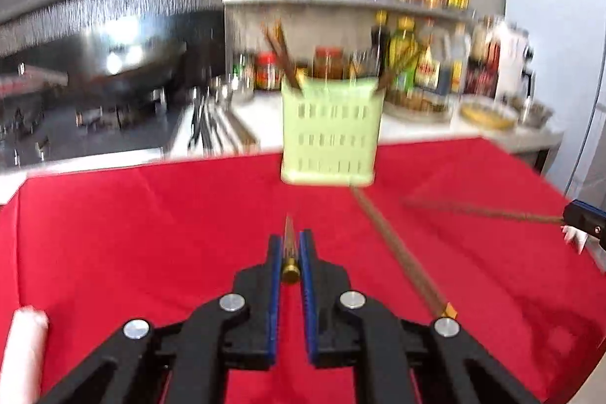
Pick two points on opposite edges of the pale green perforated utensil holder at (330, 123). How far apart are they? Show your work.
Physical size ~ 13.3 cm
Edges: (283, 132), (378, 132)
Size in pixels = 378 - 283 = 95 px
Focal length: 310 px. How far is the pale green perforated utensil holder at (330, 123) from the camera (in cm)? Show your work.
Distance = focal length * physical size / size in pixels = 310 * 13.3 / 95 = 43.4 cm
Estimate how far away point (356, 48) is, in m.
0.900
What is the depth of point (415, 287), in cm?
27.2
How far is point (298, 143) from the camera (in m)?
0.423
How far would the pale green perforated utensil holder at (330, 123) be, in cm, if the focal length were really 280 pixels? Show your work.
Distance = focal length * physical size / size in pixels = 280 * 13.3 / 95 = 39.2 cm
